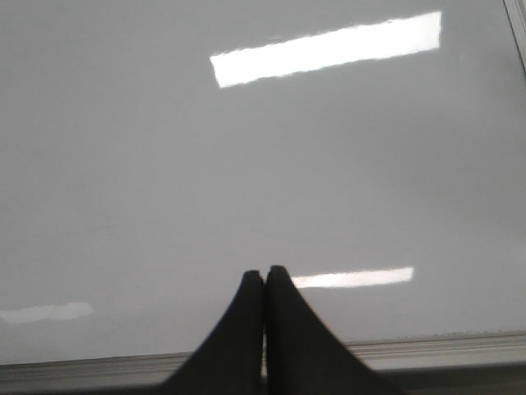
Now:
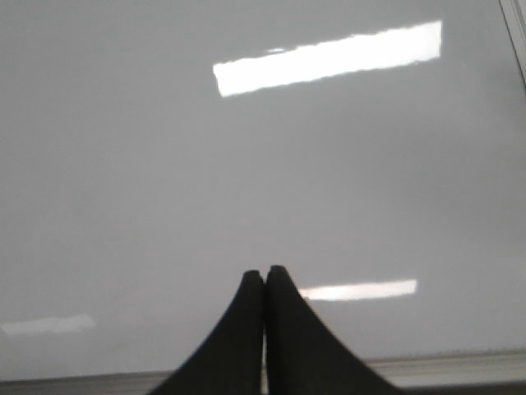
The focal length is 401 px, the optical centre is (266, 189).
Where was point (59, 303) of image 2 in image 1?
[59, 289]
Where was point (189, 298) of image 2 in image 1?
[187, 284]
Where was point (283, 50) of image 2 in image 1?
[281, 39]
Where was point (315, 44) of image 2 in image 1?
[313, 34]
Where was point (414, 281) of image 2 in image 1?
[411, 269]
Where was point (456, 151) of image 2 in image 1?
[454, 141]
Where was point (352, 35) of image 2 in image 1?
[353, 25]
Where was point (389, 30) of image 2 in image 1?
[389, 19]
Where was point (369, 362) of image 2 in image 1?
[365, 349]
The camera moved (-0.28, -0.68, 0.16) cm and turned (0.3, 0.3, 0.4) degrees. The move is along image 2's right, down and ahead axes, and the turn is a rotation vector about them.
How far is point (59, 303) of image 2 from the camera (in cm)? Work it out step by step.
In image 1: (59, 289)
Lens distortion: small
Without the rotation = (59, 289) rotated by (-0.3, -0.3, -0.4) degrees = (57, 293)
Disparity in y = 293 - 303 = -10 px
Pixels from centre = 293 - 189 = 104 px
Depth = (focal length · move down - pixels from centre · move ahead) / disparity = (401 · (-0.68) - 104 · 0.16) / (-10) = (-272.68 - 16.64) / (-10) = -289.32 / (-10) = 28.9 cm
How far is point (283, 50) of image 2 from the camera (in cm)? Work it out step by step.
In image 1: (281, 39)
Lens distortion: small
Without the rotation = (281, 39) rotated by (-0.3, -0.3, -0.4) degrees = (278, 41)
Disparity in y = 41 - 50 = -9 px, too small to triangulate
Depth ≈ 31.2 cm
